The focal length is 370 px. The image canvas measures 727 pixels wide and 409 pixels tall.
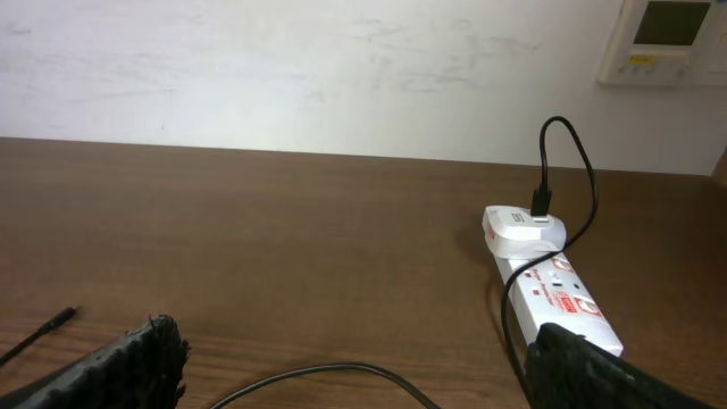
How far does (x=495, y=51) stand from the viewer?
1.778 feet

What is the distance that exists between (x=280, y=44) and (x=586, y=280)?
0.504m

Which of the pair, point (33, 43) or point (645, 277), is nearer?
point (645, 277)

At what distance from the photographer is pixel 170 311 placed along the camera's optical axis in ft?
1.039

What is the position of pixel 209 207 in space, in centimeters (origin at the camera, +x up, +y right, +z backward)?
(-0.5, -19.0, -46.6)

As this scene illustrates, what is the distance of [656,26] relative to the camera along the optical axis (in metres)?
0.501

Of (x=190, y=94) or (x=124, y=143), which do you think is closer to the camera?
(x=190, y=94)

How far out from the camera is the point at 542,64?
0.547 m

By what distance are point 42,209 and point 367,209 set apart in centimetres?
40.0

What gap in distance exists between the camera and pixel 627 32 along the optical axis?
1.664ft

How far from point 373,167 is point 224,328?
1.157 feet

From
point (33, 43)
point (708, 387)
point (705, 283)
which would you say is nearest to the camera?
point (708, 387)

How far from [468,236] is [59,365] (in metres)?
0.393

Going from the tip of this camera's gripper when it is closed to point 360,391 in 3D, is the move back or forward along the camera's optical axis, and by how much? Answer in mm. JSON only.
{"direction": "forward", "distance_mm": 166}

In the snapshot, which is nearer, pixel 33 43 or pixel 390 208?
pixel 390 208

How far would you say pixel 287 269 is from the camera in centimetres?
37.0

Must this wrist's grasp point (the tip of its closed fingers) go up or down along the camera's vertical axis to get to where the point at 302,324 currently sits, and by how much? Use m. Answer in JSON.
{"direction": "down", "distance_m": 0.067}

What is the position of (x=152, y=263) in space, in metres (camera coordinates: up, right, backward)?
(-0.060, -0.209, -0.370)

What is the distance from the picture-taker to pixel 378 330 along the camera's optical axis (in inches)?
12.15

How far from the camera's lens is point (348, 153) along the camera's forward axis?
0.632 meters

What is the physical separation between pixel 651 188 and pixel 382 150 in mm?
426

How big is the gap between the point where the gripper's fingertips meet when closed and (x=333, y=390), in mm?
194

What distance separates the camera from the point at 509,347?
296 millimetres

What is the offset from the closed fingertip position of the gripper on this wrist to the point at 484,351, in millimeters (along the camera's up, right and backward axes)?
(-84, 100, -200)

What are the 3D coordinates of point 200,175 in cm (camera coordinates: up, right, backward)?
(4.1, -23.6, -54.4)

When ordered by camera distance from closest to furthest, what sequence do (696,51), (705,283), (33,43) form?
(705,283), (696,51), (33,43)

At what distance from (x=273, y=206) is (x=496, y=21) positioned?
407 millimetres
